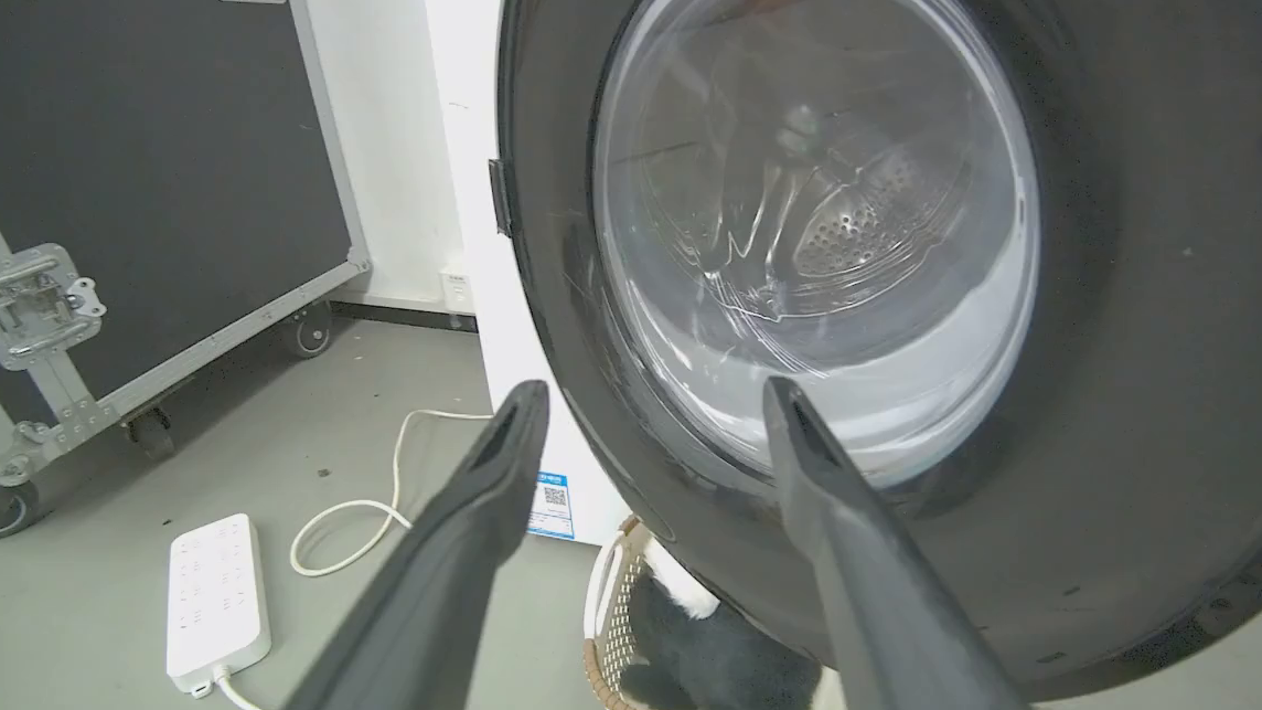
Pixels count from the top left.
The white power strip at (x=220, y=635) has a width of 11.4 centimetres.
Seen from the camera, the white power strip at (x=220, y=635) lies at a depth of 57.8 centimetres.
